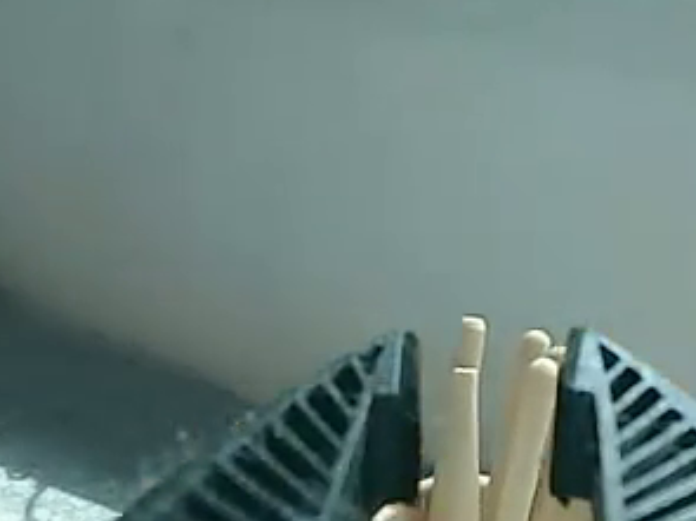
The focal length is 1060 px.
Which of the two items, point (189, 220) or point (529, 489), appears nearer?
point (529, 489)

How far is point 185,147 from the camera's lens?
1.854 feet

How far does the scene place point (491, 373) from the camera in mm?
489

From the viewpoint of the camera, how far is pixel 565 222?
1.462ft

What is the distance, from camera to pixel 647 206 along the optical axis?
0.421 metres

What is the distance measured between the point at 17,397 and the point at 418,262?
8.60 inches

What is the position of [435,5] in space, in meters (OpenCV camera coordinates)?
(0.037, -0.110, 0.453)

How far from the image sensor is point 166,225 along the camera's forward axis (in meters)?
0.589

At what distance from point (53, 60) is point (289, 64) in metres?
0.164

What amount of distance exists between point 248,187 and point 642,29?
226 millimetres

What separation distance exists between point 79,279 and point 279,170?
0.171 m

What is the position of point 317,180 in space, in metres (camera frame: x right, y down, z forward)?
(-0.015, -0.039, 0.520)

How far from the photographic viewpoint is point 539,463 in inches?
7.92

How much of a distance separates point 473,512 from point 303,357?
1.165ft

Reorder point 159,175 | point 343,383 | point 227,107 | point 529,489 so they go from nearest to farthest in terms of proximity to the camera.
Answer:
point 343,383
point 529,489
point 227,107
point 159,175

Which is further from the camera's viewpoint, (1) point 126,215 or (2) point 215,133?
(1) point 126,215

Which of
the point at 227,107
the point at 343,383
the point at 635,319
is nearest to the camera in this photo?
the point at 343,383

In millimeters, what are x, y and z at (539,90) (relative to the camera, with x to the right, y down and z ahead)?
(79, -71, 435)

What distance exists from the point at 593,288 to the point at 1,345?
13.48 inches

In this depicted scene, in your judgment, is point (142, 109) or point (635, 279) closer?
point (635, 279)

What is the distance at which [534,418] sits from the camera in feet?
0.639

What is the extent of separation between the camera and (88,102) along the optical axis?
23.57 inches

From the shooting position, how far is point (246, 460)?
0.347 ft
